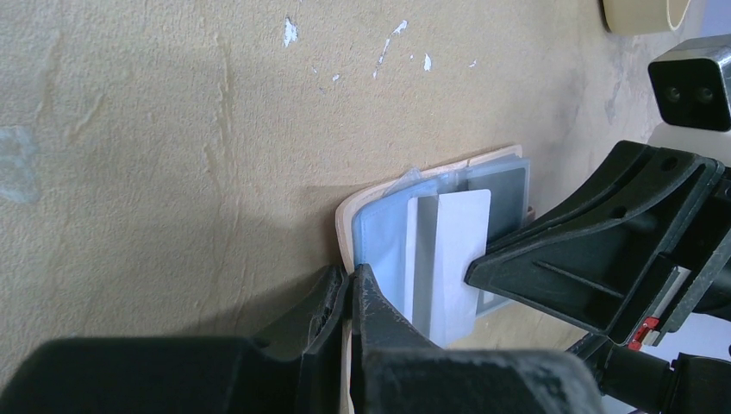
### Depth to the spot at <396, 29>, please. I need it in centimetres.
About 15.3 cm

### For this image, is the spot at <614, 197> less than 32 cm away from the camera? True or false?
True

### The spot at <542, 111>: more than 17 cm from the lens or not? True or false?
True

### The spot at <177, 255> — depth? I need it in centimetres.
About 11.0 cm

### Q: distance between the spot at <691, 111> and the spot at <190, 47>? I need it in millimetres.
About 243 mm

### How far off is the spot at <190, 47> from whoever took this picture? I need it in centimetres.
About 10.3 cm

